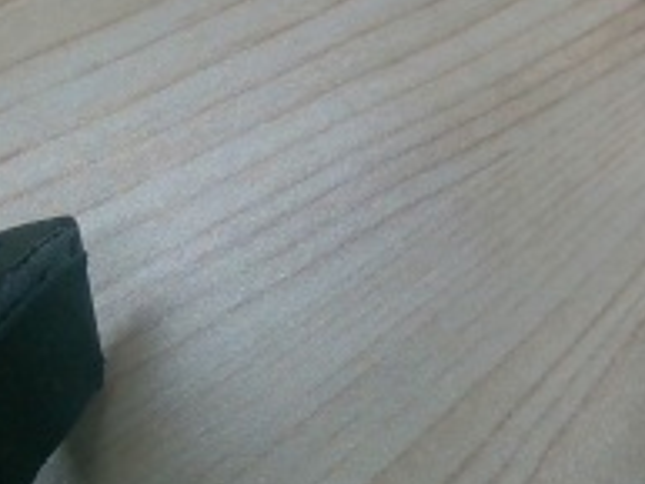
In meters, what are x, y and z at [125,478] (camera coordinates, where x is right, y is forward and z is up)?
(-0.024, 0.092, -0.030)

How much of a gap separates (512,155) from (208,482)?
0.06 meters

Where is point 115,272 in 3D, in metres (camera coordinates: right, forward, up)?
(-0.029, 0.104, -0.004)

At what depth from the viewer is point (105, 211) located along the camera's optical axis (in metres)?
0.11

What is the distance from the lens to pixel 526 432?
0.295ft

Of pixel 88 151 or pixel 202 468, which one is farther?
pixel 88 151

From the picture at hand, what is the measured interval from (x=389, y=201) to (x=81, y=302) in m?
0.04

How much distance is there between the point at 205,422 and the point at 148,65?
2.26 inches

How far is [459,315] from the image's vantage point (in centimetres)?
9.7

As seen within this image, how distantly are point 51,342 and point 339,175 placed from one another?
0.05 m

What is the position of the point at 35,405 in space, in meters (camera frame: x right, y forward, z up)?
(-0.029, 0.075, -0.017)

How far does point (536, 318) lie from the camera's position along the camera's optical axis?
0.10 metres

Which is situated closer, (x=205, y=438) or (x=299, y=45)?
(x=205, y=438)

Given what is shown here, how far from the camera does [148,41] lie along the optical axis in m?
0.12

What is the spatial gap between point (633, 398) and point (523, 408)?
15mm

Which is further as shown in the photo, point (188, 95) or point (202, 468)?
point (188, 95)

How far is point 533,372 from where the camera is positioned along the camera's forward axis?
0.09 metres

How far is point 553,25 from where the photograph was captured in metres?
0.12

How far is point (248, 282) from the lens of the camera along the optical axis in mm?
102

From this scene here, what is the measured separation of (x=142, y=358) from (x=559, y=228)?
0.198 ft

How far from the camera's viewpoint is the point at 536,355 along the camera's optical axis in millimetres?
94
